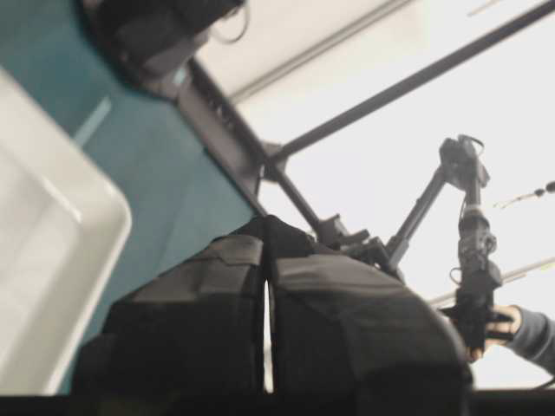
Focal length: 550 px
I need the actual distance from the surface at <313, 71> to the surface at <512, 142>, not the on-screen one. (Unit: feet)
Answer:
About 2 feet.
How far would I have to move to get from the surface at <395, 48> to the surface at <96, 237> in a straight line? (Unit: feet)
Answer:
About 4 feet.
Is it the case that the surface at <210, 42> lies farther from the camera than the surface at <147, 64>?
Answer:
Yes.
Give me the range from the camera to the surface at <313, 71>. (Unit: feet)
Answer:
About 5 feet.
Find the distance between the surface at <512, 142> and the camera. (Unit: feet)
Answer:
About 5 feet.
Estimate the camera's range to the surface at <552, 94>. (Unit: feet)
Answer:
About 5 feet.
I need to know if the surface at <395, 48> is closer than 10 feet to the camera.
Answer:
Yes.
